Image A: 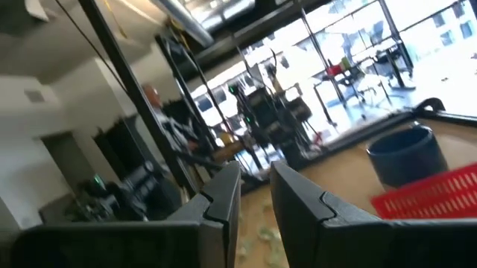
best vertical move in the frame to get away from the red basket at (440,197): up
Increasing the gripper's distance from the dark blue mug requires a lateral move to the left.
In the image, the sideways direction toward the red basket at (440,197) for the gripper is right.
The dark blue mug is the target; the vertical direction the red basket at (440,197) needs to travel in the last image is up.
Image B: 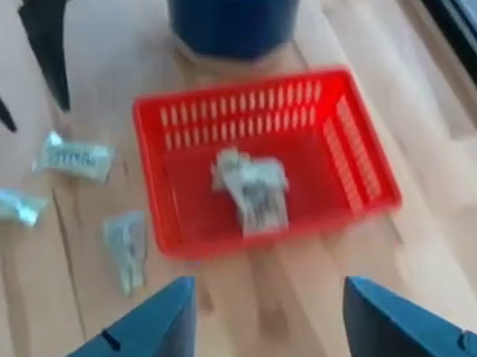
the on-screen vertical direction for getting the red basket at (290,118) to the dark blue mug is up
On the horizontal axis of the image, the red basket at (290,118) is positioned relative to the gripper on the right.
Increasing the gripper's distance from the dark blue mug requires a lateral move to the right.
